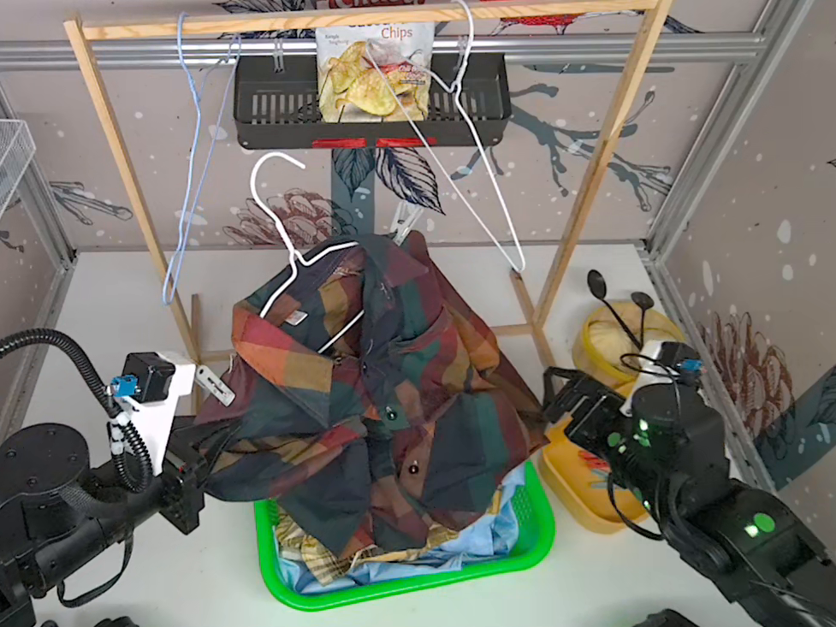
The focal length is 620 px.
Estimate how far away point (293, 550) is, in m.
0.783
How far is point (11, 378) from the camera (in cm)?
110.1
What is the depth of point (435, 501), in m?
0.749
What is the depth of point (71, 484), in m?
0.395
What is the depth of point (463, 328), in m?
0.826
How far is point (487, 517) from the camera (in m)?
0.810
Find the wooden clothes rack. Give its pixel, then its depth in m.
(176, 299), 0.943 m
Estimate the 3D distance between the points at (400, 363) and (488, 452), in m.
0.148
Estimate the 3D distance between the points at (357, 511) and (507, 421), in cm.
22.2
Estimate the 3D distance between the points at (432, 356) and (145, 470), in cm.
39.8
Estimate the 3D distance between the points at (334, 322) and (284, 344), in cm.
12.7
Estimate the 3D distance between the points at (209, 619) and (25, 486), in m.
0.552
